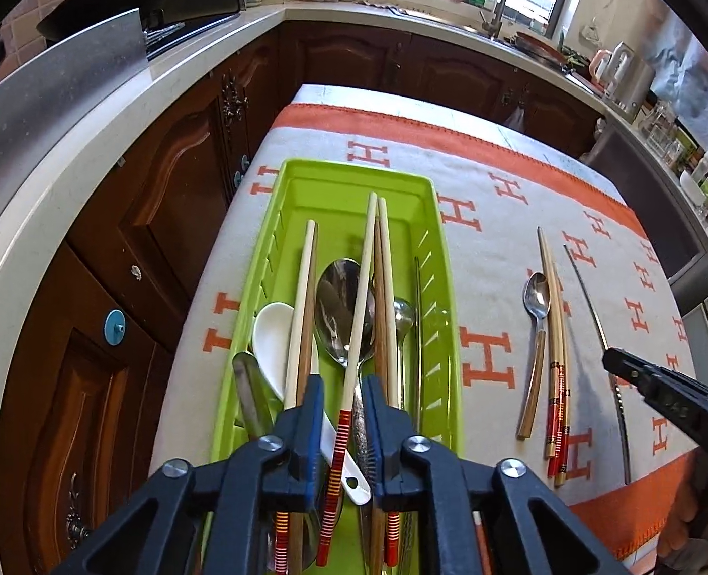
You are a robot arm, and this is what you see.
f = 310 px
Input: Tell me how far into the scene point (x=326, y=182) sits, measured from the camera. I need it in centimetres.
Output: 24.2 cm
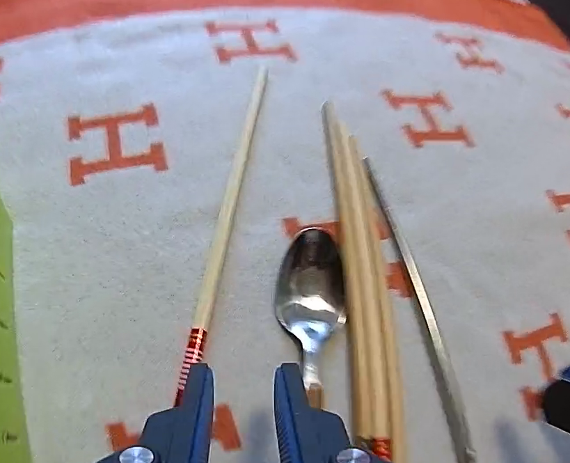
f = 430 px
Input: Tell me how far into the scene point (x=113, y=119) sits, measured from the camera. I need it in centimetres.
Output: 19.9 cm
